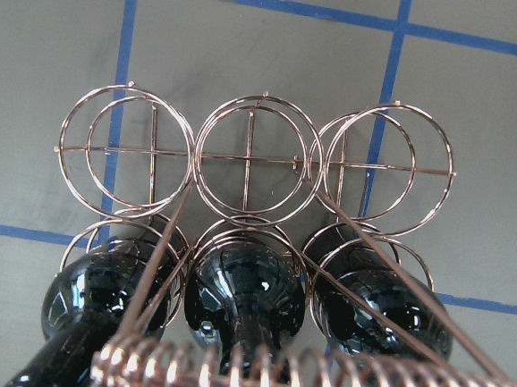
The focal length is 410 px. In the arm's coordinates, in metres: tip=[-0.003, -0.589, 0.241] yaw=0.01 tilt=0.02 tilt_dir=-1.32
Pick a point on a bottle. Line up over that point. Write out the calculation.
Bottle: pixel (351, 331)
Going straight down, the gripper lands at: (264, 366)
Offset right in the picture ≈ 0.058 m
Offset up in the picture ≈ -0.021 m, after correcting for the viewing angle (in raw pixels, the point is above the landing spot)
Picture right, in the arm's axes = (cos(yaw), sin(yaw)) = (cos(0.01), sin(0.01)) = (1.000, 0.010)
Picture up, in the arm's axes = (-sin(yaw), cos(yaw)) = (-0.010, 1.000)
Move = offset right × picture right + offset up × picture up = 0.058 × (1.000, 0.010) + (-0.021) × (-0.010, 1.000) = (0.058, -0.020) m
New position = tip + move = (-0.003, -0.589) + (0.058, -0.020) = (0.055, -0.609) m
Distance to move = √(0.058² + (-0.020)²) = 0.061 m
Lined up to begin with (within 0.02 m)? 0.061 ≥ 0.02, so no
